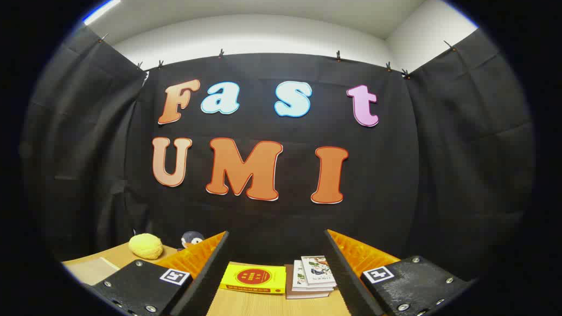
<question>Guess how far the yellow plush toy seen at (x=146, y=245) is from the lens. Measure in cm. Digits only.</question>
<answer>51.0</answer>
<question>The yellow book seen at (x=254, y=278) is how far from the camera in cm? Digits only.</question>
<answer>50.5</answer>
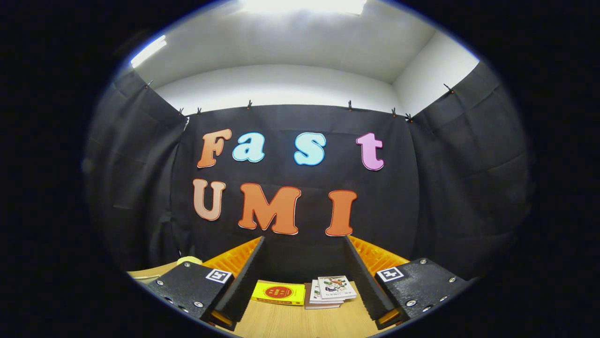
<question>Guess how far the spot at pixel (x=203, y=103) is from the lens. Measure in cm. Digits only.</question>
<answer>134.5</answer>
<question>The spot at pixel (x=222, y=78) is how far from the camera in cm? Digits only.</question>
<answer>149.1</answer>
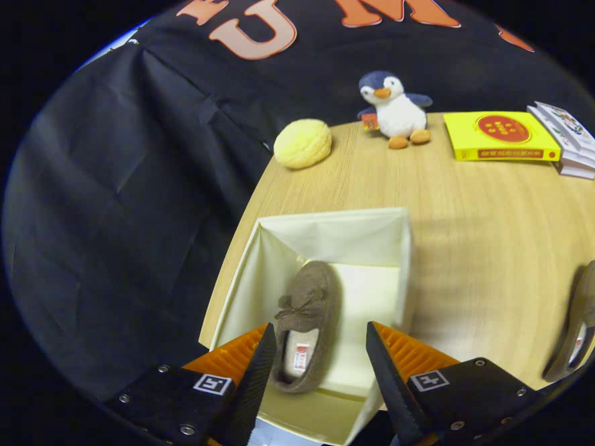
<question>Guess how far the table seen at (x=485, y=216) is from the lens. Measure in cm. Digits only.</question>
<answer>27.6</answer>
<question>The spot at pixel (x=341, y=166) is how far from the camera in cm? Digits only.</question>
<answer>53.7</answer>
